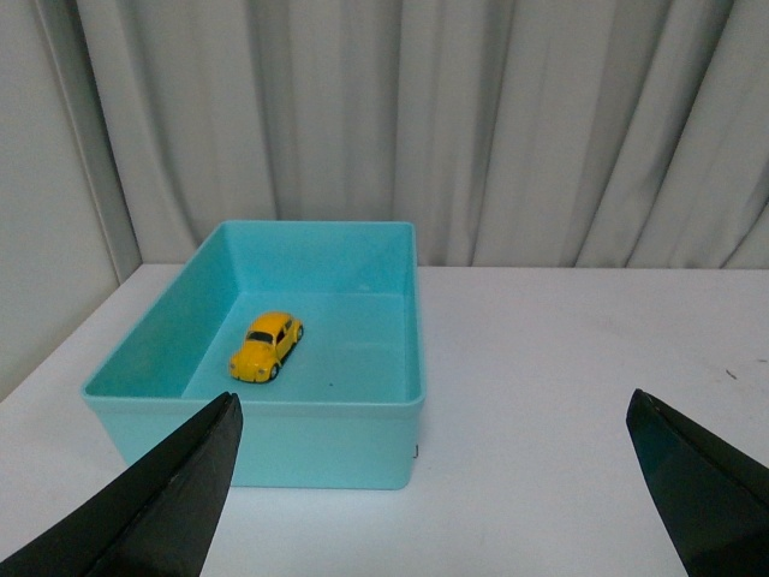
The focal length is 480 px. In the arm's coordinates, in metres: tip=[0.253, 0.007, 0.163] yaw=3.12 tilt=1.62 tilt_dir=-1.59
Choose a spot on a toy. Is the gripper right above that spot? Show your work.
Toy: at (267, 346)
Going straight down, the gripper lands: below the picture
Offset right in the picture ≈ -0.120 m
Offset up in the picture ≈ 0.315 m
Picture right, in the arm's axes = (cos(yaw), sin(yaw)) = (cos(3.12), sin(3.12)) = (-1.000, 0.022)
Picture up, in the arm's axes = (-sin(yaw), cos(yaw)) = (-0.022, -1.000)
Move = offset right × picture right + offset up × picture up = -0.120 × (-1.000, 0.022) + 0.315 × (-0.022, -1.000) = (0.113, -0.318) m
New position = tip + move = (0.253, 0.007) + (0.113, -0.318) = (0.366, -0.311) m
Distance to move = √(0.113² + (-0.318)²) = 0.337 m
Lined up (within 0.02 m)? 0.337 ≥ 0.02, so no
